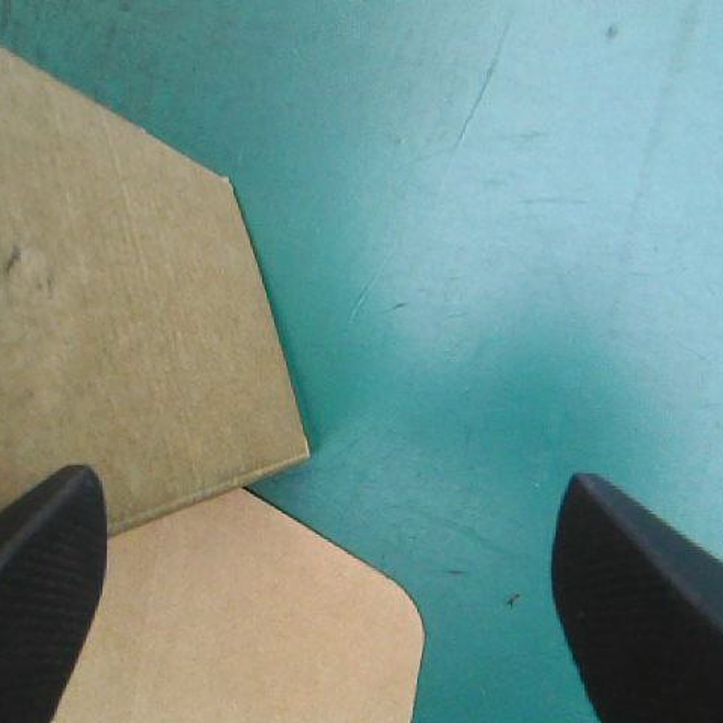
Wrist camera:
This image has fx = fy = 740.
If I want the fingers aimed exactly at the brown cardboard box @ column 54, row 302, how do I shift them without going forward?
Answer: Left 5.4cm, up 2.6cm.
Along the viewing direction, how far away is the brown cardboard box @ column 54, row 302?
Answer: 14.7cm.
